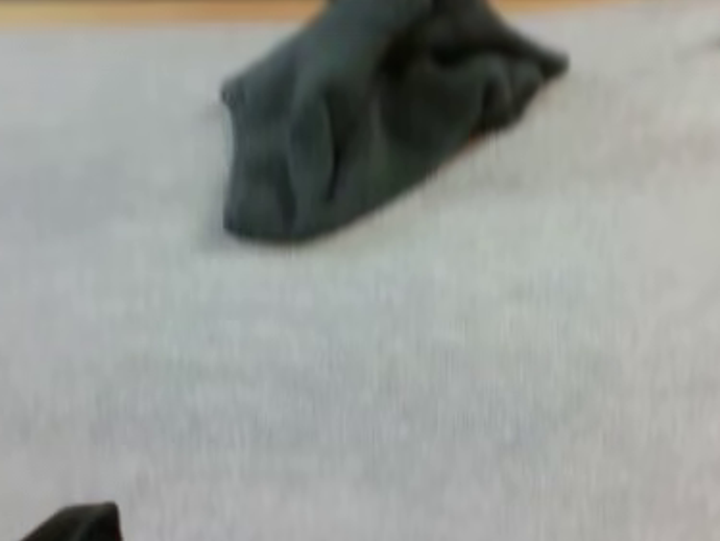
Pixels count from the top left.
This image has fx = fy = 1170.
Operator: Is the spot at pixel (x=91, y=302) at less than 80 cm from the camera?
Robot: yep
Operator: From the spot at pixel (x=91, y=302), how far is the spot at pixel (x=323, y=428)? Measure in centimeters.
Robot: 14.1 cm
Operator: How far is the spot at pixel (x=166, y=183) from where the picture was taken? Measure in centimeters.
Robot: 61.0 cm
